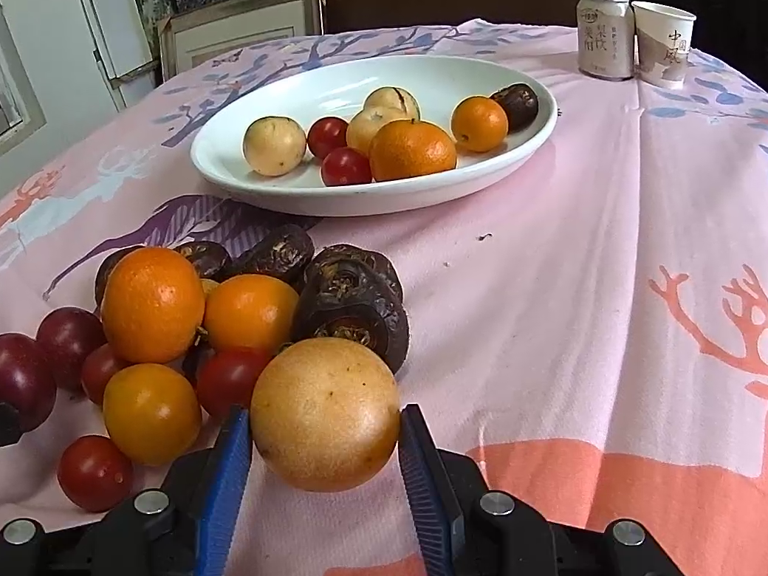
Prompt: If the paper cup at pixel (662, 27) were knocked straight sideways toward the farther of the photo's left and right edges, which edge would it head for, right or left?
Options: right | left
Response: left

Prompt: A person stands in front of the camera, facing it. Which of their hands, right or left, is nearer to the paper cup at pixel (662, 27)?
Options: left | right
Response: left

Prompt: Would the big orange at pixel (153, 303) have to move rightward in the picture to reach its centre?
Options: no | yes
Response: yes

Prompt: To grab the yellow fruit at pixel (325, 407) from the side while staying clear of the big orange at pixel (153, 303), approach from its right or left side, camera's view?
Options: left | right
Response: right

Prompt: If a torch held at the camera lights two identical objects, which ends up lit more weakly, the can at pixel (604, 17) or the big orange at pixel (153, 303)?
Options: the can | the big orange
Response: the can

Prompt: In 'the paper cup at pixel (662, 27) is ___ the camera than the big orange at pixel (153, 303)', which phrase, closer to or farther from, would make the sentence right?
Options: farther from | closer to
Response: farther from

